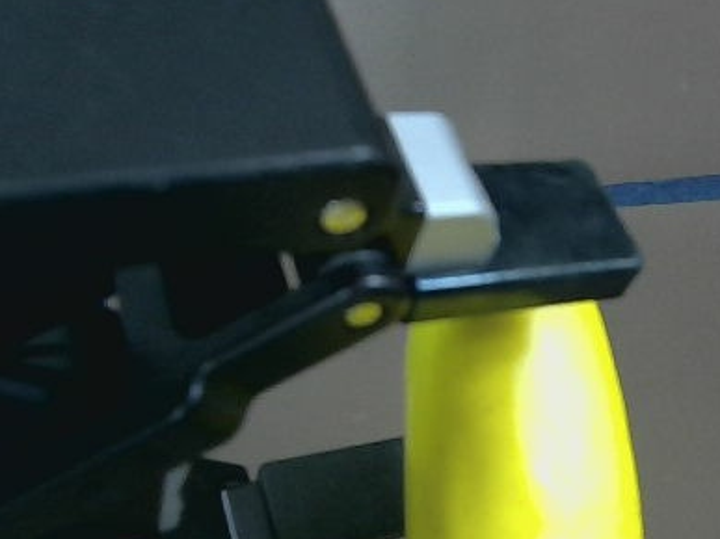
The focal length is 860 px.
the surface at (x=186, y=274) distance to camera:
10.8 cm
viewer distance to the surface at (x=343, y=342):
10.3 cm
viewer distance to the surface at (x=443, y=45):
40.8 cm
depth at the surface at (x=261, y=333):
9.9 cm
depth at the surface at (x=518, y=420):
11.4 cm
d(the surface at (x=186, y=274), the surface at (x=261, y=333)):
1.5 cm
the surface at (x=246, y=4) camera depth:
9.5 cm
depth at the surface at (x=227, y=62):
9.0 cm
